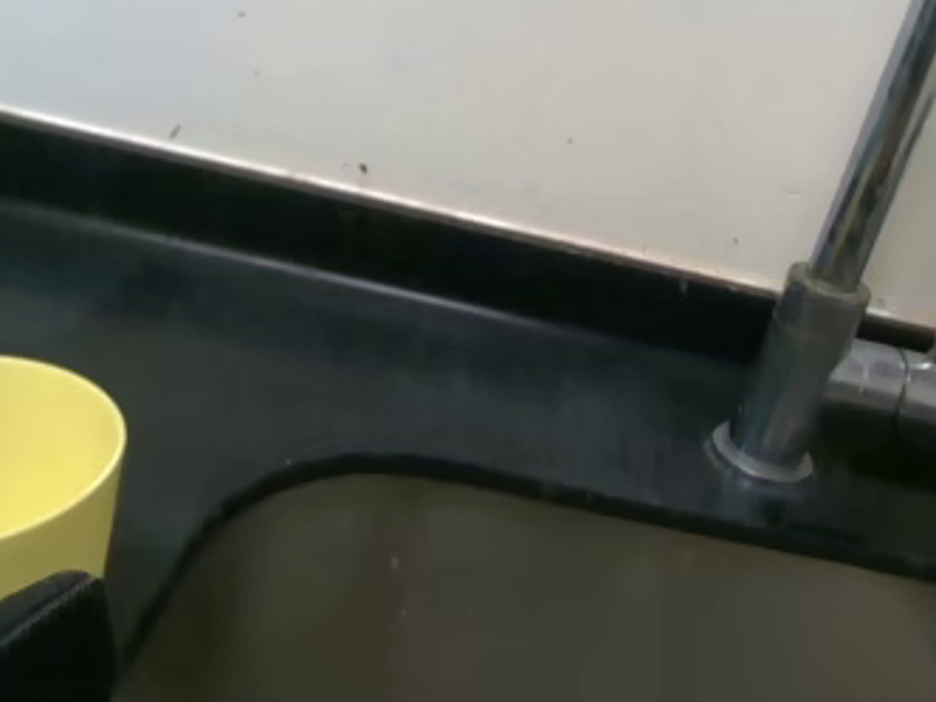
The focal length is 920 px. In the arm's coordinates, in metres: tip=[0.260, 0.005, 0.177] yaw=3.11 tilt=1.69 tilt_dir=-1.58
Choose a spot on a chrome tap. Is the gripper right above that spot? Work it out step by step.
Chrome tap: at (875, 173)
Spot straight below the gripper: below the picture
Error right in the picture ≈ 0.118 m
Error up in the picture ≈ 0.308 m
Picture right, in the arm's axes = (cos(yaw), sin(yaw)) = (cos(3.11), sin(3.11)) = (-1.000, 0.032)
Picture up, in the arm's axes = (-sin(yaw), cos(yaw)) = (-0.032, -1.000)
Move = error right × picture right + error up × picture up = 0.118 × (-1.000, 0.032) + 0.308 × (-0.032, -1.000) = (-0.128, -0.304) m
Goal = tip + move = (0.260, 0.005) + (-0.128, -0.304) = (0.132, -0.299) m
Length of the move = √((-0.128)² + (-0.304)²) = 0.330 m
Lined up (within 0.02 m)? 0.330 ≥ 0.02, so no
